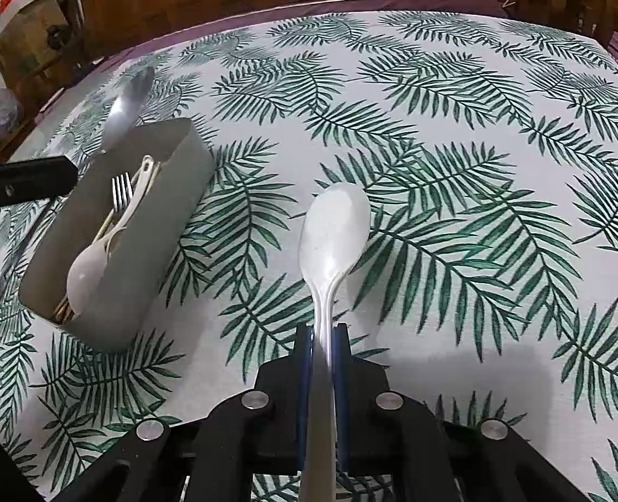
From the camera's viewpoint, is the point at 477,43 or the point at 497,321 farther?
the point at 477,43

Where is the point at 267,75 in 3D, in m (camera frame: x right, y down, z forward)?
(-0.058, -0.237, 0.413)

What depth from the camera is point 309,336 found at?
4.43 inches

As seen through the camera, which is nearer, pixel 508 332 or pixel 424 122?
pixel 508 332

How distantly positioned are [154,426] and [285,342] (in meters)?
0.14

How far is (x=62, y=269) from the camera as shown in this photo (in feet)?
0.86

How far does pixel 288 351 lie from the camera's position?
7.72 inches

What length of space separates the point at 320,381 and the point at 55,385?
10.29 inches

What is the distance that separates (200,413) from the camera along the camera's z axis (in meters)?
0.18

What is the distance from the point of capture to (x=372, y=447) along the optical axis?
0.221 ft

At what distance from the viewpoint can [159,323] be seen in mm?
227

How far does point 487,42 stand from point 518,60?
6.6 centimetres

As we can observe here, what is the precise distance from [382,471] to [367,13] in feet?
2.17

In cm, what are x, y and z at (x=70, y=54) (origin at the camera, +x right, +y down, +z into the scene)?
(-137.5, -111.8, 132.0)

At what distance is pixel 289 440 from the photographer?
0.07 metres

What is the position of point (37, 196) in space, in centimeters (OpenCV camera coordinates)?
(-13.1, -2.6, 12.2)

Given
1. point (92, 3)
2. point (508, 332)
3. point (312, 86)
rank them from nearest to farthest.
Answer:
point (508, 332), point (312, 86), point (92, 3)

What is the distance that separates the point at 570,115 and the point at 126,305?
1.464 ft

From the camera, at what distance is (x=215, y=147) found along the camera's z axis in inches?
13.20

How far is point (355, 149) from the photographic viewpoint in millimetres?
283

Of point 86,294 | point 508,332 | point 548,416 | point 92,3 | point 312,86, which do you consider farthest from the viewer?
point 92,3

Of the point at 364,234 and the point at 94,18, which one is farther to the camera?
the point at 94,18

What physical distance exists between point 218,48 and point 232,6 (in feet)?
2.81
